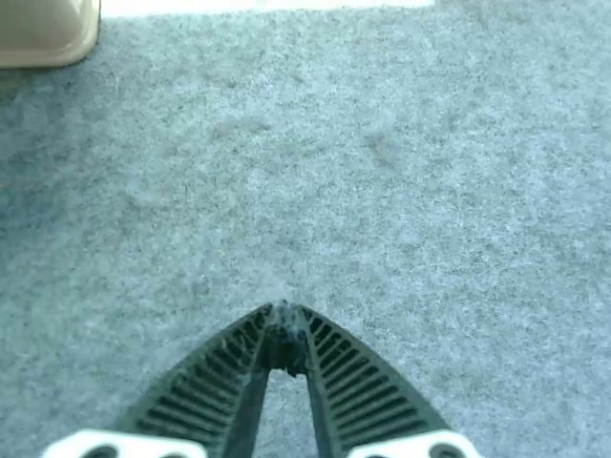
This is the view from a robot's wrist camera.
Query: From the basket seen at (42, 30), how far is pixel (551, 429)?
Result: I'd say 26.2 cm.
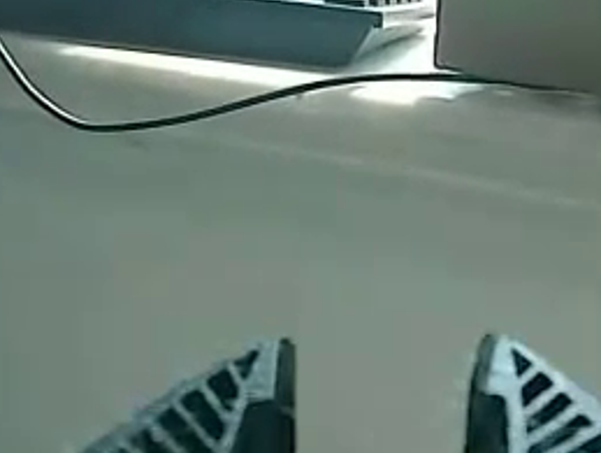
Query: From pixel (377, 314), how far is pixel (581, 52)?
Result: I'd say 12.7 cm.
